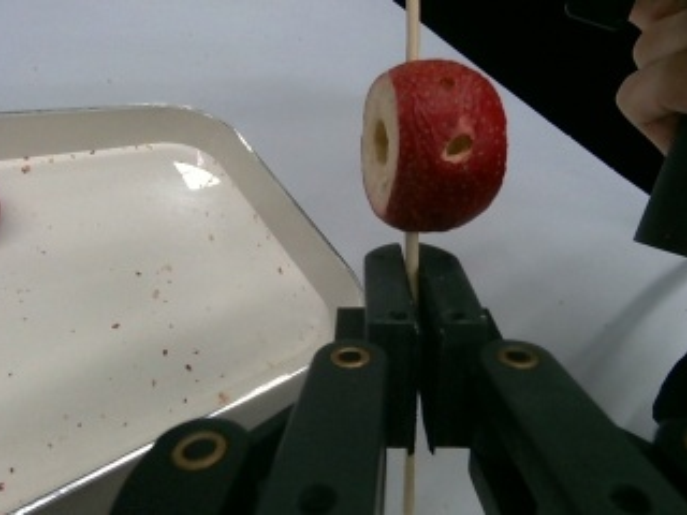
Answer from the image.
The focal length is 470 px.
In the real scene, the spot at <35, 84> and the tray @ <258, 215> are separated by 0.132 meters, point to point.
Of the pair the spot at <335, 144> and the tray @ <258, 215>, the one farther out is the spot at <335, 144>.
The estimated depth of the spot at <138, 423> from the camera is 0.139 meters.
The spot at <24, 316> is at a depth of 0.150 meters.
